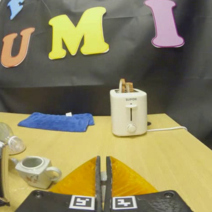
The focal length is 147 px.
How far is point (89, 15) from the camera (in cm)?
66.9
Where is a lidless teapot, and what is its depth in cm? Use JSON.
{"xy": [37, 171], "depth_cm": 20.4}
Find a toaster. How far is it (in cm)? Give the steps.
Pixel: (128, 111)
Edges: (111, 112), (147, 111)
Size in the image = sqrt((147 - 111)^2 + (112 - 111)^2) = 36 px
Physical size: about 12.2 cm
Depth = focal length * physical size / size in the image = 147 * 12.2 / 36 = 49.8 cm
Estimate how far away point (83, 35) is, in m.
0.702
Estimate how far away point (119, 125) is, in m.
0.488
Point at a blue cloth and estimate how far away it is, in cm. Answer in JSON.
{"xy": [56, 121], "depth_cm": 65.4}
